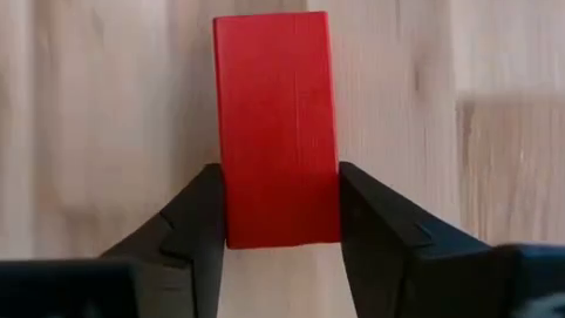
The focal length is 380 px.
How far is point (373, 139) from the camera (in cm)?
11.5
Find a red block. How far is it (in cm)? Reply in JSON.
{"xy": [277, 133], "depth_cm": 9.5}
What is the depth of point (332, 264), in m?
0.113
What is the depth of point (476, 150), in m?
0.114
